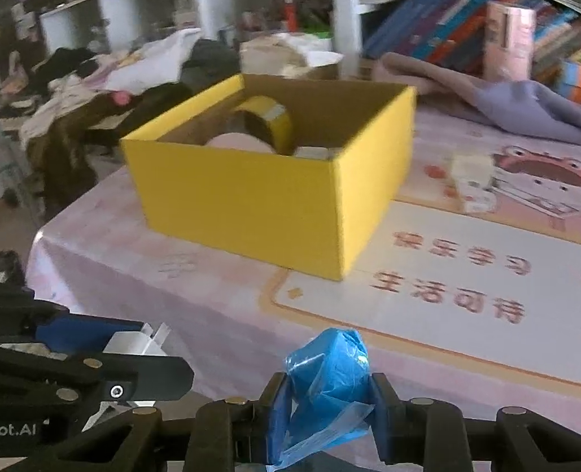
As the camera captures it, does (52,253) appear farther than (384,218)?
Yes

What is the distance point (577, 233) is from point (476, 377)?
0.24 m

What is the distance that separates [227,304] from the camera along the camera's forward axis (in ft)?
1.19

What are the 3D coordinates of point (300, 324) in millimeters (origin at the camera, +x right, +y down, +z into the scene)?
(7, 71, 335)

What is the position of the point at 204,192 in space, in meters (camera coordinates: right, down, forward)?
(-0.079, -0.040, 0.380)

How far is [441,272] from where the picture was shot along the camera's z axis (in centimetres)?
36.2

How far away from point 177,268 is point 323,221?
6.48 inches

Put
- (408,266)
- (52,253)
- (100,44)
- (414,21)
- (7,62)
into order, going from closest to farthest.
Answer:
(408,266)
(52,253)
(414,21)
(100,44)
(7,62)

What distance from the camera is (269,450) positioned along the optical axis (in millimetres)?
89

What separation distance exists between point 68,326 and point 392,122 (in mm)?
338

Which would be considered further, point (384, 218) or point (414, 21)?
point (414, 21)

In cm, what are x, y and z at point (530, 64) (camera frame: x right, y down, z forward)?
(41.6, -32.0, 62.0)

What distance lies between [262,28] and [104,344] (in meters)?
0.99

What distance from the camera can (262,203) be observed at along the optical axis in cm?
35.3

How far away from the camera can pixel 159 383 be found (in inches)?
6.17

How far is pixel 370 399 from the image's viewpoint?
11.5 centimetres

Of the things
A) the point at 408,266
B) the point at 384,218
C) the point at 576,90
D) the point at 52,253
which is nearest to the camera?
the point at 408,266

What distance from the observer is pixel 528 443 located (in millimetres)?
63

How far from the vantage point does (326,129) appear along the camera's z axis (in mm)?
519

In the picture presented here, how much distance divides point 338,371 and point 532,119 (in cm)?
61.2

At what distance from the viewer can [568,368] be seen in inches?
10.28

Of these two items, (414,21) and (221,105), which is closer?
(221,105)

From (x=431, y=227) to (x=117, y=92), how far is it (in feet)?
2.44
